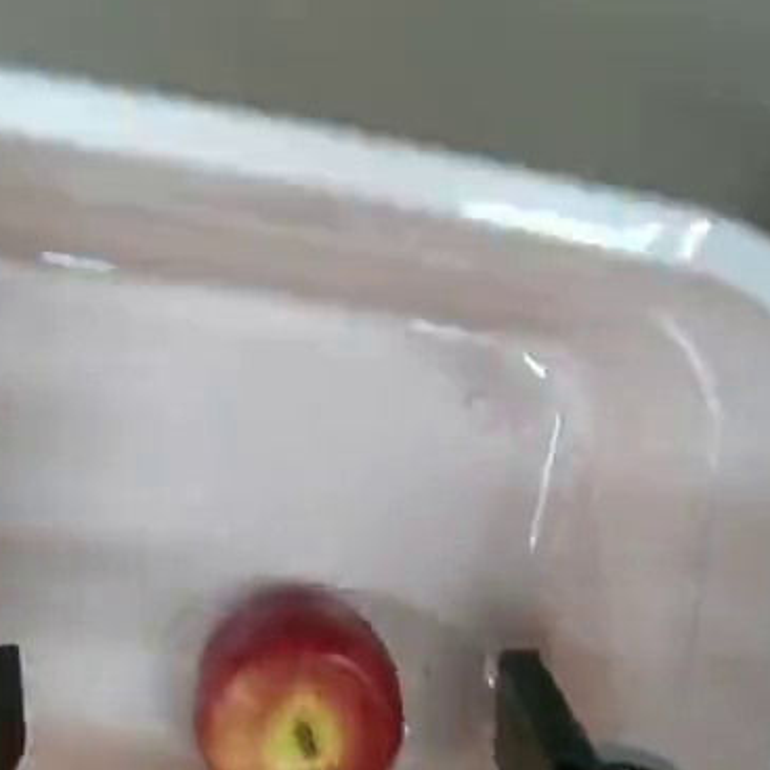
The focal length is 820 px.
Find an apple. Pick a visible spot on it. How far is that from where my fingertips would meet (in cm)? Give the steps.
Where the fingertips would meet: at (264, 662), depth ≈ 15.6 cm
Apple: at (301, 726), depth ≈ 26.1 cm
Ahead = object depth − fingertip depth = 26.1 − 15.6 = 10.5 cm
Right of the fingertips ≈ 0.6 cm
Down from the fingertips ≈ 5.5 cm
Total distance = √(ahead² + right² + down²) = √(10.5² + 0.6² + 5.5²) = 11.9 cm
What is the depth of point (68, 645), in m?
0.322
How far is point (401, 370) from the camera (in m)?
0.318
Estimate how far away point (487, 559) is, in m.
0.327
